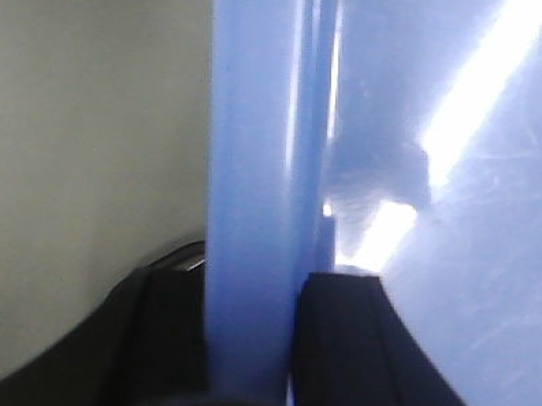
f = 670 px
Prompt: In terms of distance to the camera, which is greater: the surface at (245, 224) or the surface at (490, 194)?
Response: The surface at (490, 194) lies farther out.

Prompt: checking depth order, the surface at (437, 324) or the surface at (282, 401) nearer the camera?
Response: The surface at (282, 401), it seems.

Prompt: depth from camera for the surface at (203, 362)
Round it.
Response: I'd estimate 9 cm.

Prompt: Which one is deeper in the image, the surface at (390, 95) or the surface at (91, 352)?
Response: My answer is the surface at (390, 95).

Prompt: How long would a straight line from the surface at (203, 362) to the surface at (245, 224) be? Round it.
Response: Somewhere around 2 cm.

